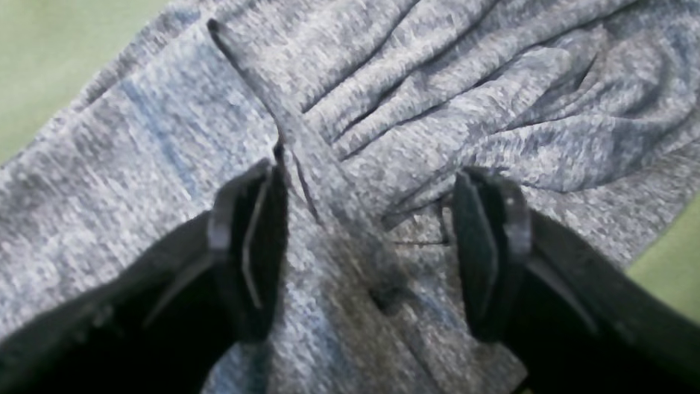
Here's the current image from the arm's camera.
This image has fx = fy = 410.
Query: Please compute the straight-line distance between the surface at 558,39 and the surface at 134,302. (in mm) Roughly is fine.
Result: 176 mm.
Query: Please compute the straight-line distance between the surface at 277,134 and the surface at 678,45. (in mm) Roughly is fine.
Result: 181 mm.
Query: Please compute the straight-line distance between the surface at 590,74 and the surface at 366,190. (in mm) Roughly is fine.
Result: 110 mm.
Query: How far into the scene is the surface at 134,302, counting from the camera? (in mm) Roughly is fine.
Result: 65 mm.
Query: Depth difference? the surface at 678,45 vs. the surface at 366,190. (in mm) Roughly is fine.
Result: 40 mm.
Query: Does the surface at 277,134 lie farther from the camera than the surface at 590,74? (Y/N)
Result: N.
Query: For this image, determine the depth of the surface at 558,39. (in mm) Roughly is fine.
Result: 165 mm.
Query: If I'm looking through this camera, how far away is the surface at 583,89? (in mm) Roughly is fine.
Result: 164 mm.
